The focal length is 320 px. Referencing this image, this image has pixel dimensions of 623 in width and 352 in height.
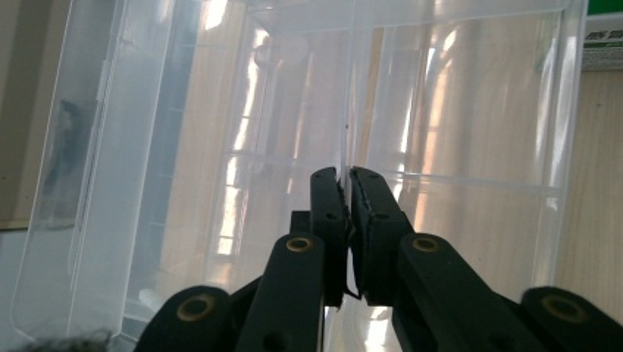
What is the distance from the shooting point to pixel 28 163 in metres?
1.025

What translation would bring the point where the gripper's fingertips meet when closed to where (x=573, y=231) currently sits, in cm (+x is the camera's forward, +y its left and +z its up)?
(11.7, -17.9, -3.8)

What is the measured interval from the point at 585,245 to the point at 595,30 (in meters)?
0.144

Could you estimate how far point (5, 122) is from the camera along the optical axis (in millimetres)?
962

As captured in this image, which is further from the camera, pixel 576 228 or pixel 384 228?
pixel 576 228

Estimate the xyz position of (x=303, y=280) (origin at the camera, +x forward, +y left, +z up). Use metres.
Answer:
(0.062, 0.002, -0.020)

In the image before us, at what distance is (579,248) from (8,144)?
135.9cm

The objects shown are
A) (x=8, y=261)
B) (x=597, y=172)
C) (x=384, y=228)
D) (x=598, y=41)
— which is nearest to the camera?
(x=384, y=228)

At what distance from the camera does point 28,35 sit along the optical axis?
0.985 m

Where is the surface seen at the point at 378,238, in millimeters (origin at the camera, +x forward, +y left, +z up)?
(79, -16, -16)

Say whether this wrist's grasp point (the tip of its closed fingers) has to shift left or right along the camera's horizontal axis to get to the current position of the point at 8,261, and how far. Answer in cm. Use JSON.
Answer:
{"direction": "left", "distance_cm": 95.4}

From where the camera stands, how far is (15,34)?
95.9 cm

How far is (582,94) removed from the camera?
0.756 feet

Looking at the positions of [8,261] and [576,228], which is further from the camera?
[8,261]

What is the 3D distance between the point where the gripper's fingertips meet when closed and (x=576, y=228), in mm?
217

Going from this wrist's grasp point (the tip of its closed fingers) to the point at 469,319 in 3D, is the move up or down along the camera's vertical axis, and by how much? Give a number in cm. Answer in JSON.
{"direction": "down", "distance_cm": 2.1}

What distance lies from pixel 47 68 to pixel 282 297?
135.7 cm

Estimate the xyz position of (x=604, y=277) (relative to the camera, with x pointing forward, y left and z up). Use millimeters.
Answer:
(219, -202, -71)

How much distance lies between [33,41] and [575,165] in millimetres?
1379

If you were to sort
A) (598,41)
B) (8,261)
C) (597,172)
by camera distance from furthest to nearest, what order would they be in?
(8,261) > (597,172) > (598,41)

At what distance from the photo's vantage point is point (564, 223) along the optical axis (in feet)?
0.755

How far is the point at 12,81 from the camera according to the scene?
3.168 feet

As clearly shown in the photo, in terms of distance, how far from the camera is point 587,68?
0.227 m

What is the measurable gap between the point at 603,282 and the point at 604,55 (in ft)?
0.505

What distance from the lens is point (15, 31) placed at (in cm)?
95.9

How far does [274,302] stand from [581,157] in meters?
0.267

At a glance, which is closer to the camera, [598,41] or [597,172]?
[598,41]
